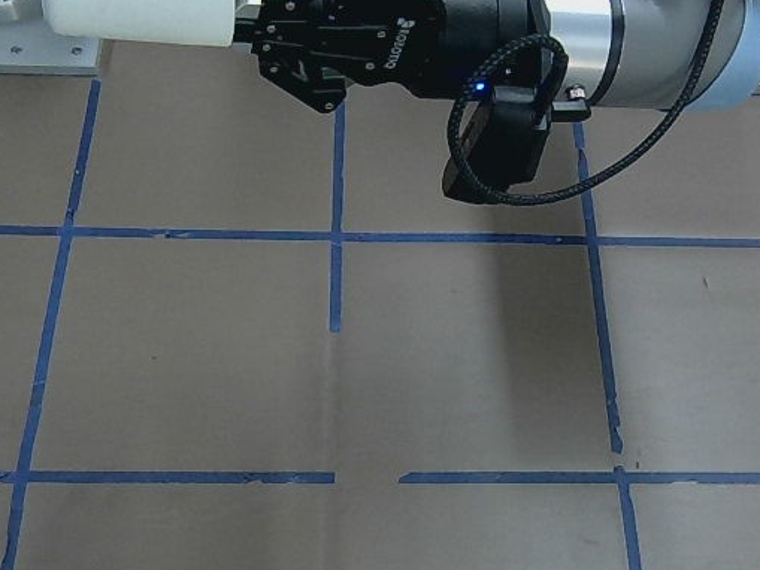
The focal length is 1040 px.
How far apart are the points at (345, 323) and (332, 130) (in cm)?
21.9
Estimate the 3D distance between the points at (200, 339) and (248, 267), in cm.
8.3
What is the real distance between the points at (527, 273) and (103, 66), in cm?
47.8
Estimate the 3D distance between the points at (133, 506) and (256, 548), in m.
0.105
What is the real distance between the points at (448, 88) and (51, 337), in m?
0.495
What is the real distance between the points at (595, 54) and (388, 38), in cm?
11.5
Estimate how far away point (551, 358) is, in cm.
91.2
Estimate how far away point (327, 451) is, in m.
0.861
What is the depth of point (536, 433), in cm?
88.0
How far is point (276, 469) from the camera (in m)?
0.854
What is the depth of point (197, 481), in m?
0.842
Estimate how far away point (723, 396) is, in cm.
90.4
